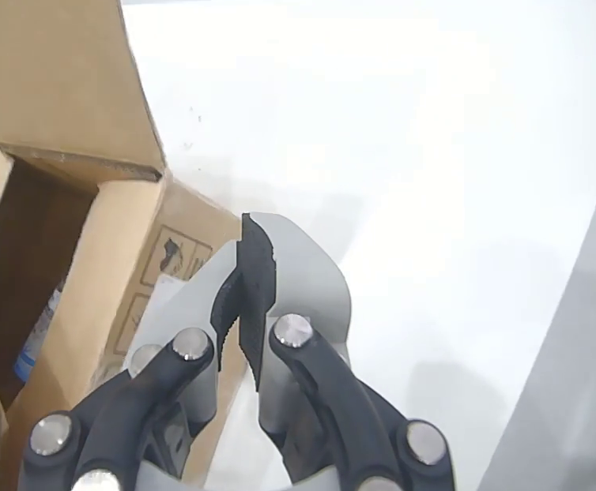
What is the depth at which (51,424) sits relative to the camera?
65mm

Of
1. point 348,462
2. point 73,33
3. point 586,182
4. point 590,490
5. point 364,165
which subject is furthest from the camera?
point 590,490

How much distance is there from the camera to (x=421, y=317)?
0.910 feet

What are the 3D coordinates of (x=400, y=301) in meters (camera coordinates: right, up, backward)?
(0.071, -0.041, -0.286)

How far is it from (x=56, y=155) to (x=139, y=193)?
0.332 feet

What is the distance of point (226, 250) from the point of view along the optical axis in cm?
11.7

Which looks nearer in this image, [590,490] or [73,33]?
[73,33]

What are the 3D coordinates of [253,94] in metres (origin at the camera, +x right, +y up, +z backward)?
(-0.050, 0.156, -0.390)

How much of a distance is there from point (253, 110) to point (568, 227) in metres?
0.283

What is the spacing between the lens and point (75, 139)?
21.9 centimetres

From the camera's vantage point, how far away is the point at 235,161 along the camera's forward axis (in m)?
0.377

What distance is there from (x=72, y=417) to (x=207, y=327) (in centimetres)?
3.4

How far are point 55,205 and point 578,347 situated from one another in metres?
0.914

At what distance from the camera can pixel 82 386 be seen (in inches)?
6.88

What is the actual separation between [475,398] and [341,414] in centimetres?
22.1

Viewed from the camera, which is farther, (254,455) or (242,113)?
(242,113)

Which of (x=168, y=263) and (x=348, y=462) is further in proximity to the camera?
(x=168, y=263)

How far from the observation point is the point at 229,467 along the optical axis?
301 mm

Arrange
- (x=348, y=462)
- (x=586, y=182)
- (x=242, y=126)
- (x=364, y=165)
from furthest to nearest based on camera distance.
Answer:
1. (x=242, y=126)
2. (x=364, y=165)
3. (x=586, y=182)
4. (x=348, y=462)

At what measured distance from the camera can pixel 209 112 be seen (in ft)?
1.343

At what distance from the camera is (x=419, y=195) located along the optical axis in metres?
0.299

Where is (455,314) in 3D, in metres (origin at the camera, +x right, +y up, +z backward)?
(0.104, -0.048, -0.270)

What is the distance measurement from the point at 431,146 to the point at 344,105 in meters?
0.088
